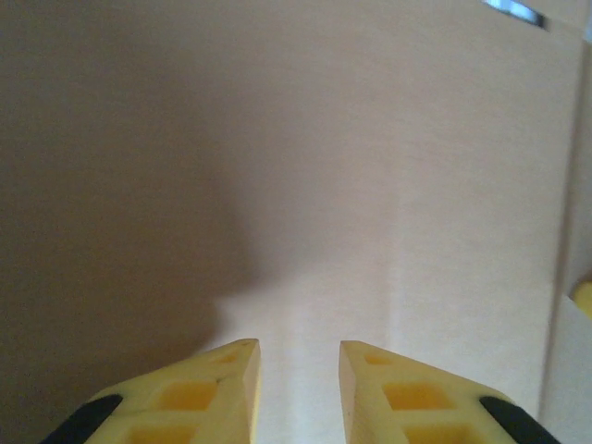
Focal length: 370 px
(1) Checking: how far is point [20, 106] from my camera right now? A rough figure will do.
Solution: 69 mm
(2) Checking: how far is point [307, 221] from my camera right now? A rough figure will do.
Solution: 118 mm
(3) Checking: how far is point [268, 327] from my camera right now? A rough figure will do.
Solution: 115 mm
(4) Checking: how far is point [315, 408] from my camera right now? A rough figure will do.
Solution: 135 mm
(5) Checking: how far is point [68, 271] from my camera right now? A rough figure will do.
Solution: 78 mm
(6) Checking: how far is point [89, 257] from my camera right now? A rough figure will do.
Solution: 80 mm
